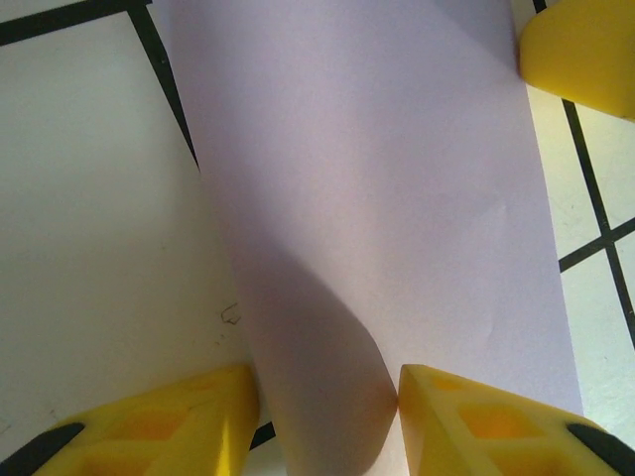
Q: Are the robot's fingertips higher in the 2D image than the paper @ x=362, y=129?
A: no
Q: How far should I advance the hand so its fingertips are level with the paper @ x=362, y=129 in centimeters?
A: 2.9 centimeters
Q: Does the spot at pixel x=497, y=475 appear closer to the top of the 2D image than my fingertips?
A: no
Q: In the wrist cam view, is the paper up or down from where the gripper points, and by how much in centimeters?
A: 5.4 centimeters up
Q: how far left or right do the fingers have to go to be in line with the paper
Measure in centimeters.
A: 1.0 centimeters to the right
